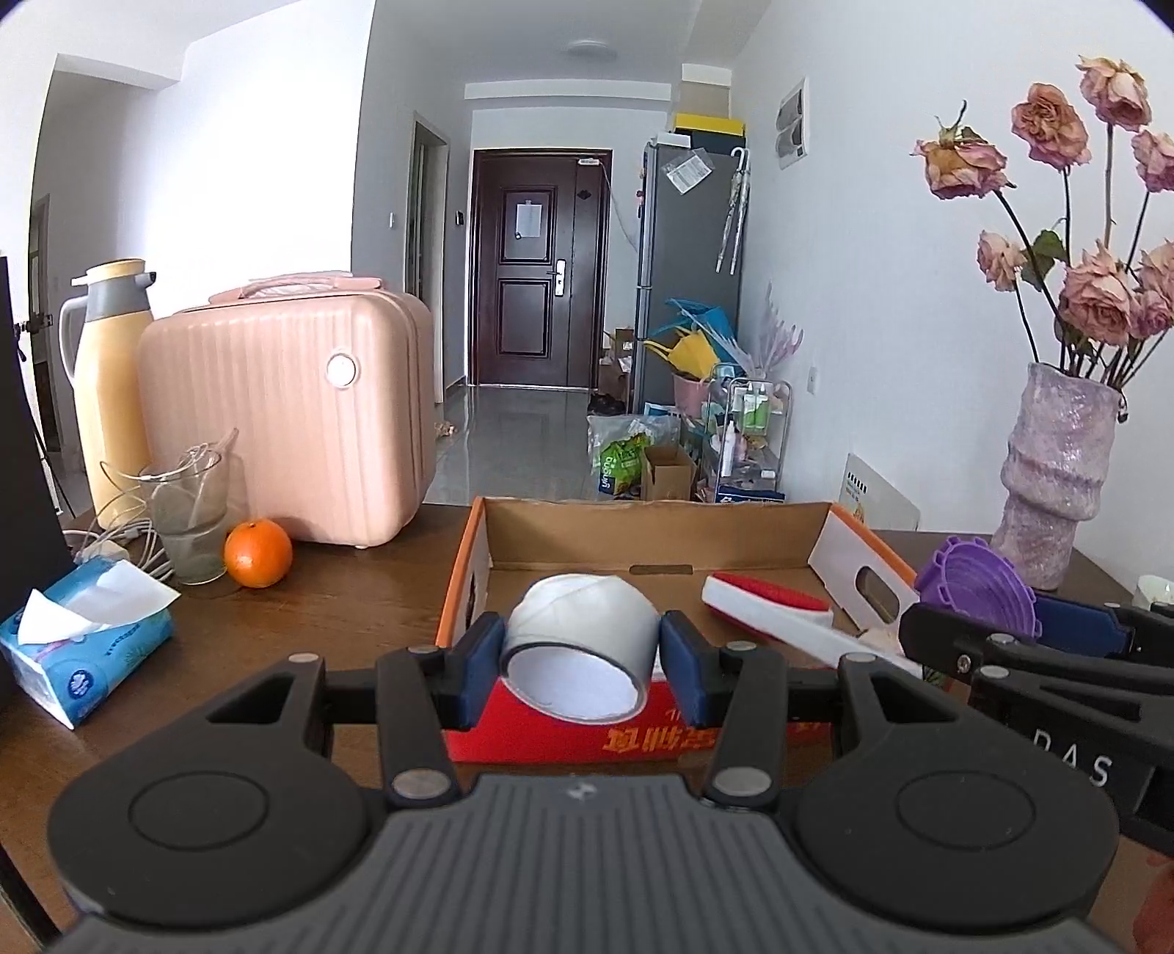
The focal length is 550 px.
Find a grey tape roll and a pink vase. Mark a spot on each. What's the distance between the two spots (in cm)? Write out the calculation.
Grey tape roll: at (580, 637), depth ≈ 13.2 cm
Pink vase: at (1041, 541), depth ≈ 44.4 cm
Difference across the image ≈ 50.3 cm
Depth difference = 44.4 - 13.2 = 31.2 cm
Distance = √(difference across the image² + depth difference²) = √(50.3² + 31.2²) = 59.2 cm
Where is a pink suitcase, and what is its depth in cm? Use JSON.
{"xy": [315, 365], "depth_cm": 41.5}
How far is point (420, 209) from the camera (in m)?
3.412
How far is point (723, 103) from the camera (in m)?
2.873
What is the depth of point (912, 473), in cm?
111.4
